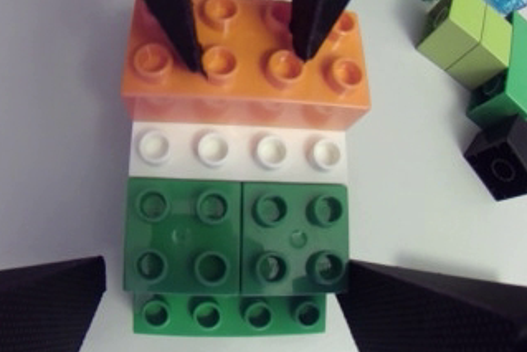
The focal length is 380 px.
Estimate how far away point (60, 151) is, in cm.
13.9
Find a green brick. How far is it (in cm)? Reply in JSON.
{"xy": [296, 214], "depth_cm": 10.1}
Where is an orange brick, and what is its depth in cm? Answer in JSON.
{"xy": [266, 90], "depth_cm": 8.9}
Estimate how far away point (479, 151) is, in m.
0.141
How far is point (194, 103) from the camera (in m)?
0.091
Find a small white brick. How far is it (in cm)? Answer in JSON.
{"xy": [179, 149], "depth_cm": 10.2}
